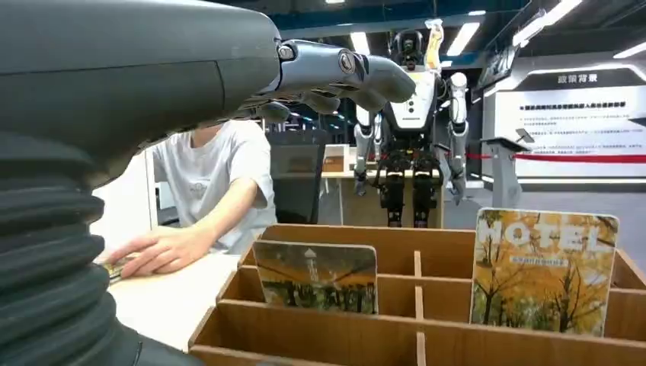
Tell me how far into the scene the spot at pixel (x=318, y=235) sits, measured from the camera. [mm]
It's about 181mm away.
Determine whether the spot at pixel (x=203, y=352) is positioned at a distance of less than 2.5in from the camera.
no
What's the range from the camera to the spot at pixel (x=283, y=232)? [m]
Roughly 0.185m.
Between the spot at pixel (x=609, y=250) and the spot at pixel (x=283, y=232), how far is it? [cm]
Straight line: 14.6cm.
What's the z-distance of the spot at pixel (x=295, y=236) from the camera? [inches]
Approximately 7.2in.
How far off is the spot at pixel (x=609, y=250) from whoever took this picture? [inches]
Its depth is about 4.8in.
